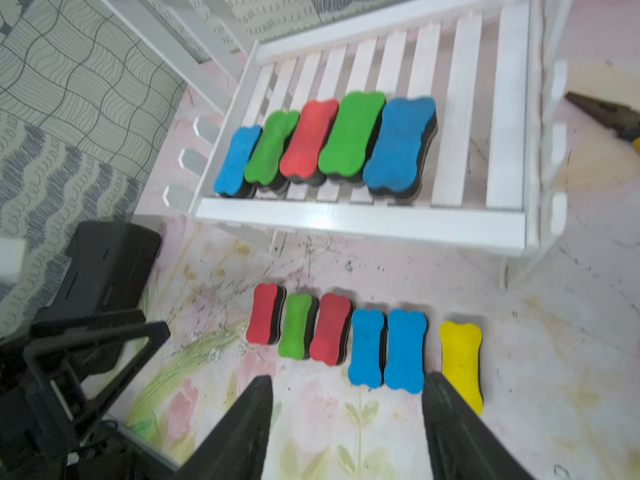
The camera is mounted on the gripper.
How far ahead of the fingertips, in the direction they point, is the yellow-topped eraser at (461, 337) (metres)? 0.121 metres along the approach axis.
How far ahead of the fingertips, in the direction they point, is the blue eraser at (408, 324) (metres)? 0.144 metres along the approach axis.
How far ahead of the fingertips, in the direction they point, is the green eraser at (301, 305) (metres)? 0.193 metres along the approach axis.
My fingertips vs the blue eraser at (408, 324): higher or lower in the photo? In the photo, the fingertips appear lower than the blue eraser at (408, 324).
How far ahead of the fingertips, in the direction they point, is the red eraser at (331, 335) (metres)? 0.159 metres along the approach axis.
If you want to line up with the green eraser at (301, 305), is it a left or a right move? My answer: left.
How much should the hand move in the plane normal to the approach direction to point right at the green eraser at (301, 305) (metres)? The sideways and vertical offset from the gripper's axis to the green eraser at (301, 305) is 0.054 metres left and 0.129 metres down.
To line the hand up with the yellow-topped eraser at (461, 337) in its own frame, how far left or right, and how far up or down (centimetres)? Move the gripper 10.7 centimetres right and 10.2 centimetres down.
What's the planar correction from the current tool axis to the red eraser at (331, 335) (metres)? Aligning the claw with the red eraser at (331, 335) in the end effector's frame takes 0.017 metres left and 0.140 metres down.
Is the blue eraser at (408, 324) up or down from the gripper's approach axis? In the gripper's own frame, pointing straight at the blue eraser at (408, 324) requires the gripper to move down.
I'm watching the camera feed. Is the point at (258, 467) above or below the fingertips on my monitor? The point at (258, 467) appears below the fingertips in the photo.
